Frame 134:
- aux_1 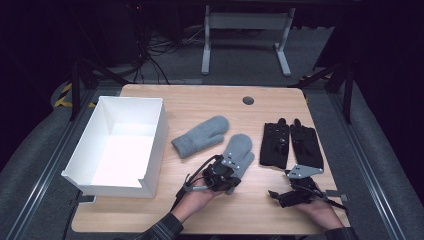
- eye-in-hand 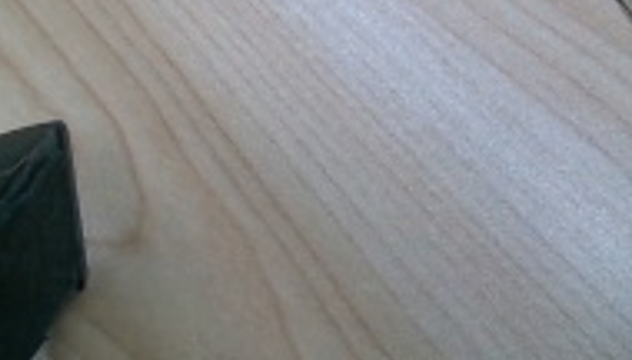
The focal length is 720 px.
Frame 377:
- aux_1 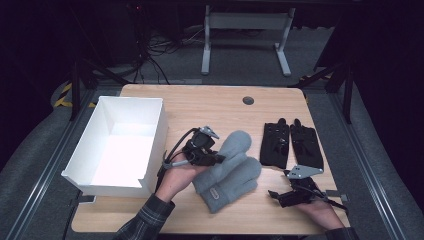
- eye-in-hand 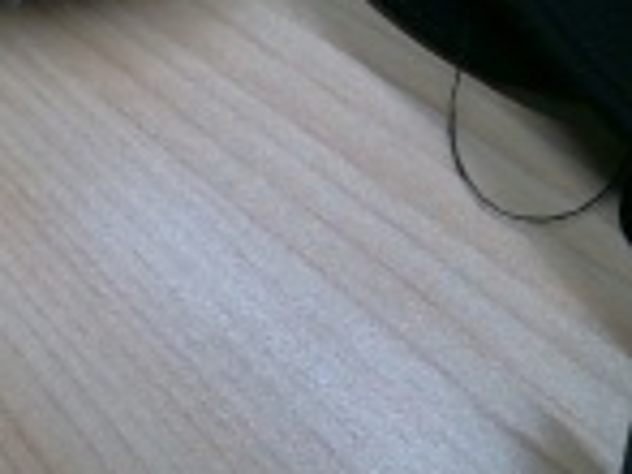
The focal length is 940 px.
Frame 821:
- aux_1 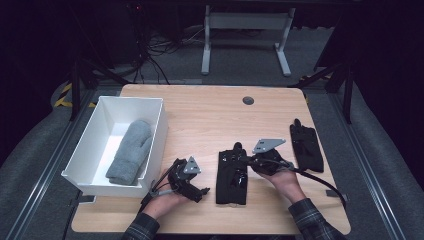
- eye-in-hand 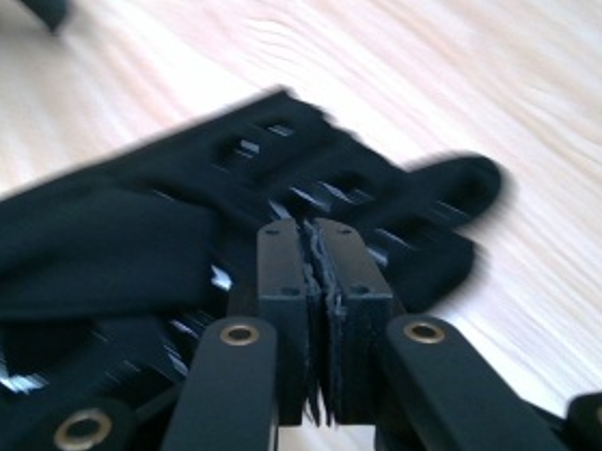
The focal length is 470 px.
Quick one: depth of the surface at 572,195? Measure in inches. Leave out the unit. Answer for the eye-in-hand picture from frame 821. 7.0
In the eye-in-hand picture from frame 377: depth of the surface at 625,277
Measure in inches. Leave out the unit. 4.9
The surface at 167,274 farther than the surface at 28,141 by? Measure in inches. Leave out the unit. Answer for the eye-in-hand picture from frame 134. 0.9
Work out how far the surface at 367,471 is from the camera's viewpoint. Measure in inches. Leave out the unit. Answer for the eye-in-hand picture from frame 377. 4.1
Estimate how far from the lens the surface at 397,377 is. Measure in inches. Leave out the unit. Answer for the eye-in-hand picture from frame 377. 4.3
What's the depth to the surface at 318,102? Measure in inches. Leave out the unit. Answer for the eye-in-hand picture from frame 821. 7.5
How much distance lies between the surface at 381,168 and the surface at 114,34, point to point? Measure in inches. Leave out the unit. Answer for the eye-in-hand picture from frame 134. 1.9
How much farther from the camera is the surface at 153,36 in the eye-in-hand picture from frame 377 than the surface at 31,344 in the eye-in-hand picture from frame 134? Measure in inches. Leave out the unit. 2.0
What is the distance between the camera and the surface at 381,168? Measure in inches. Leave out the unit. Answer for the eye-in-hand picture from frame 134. 4.1
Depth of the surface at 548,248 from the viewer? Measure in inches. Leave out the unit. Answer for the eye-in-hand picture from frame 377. 4.8
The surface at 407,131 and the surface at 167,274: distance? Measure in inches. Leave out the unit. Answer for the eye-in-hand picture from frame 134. 1.5
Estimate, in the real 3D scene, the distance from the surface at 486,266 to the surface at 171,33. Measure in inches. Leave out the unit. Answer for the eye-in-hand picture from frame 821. 6.4
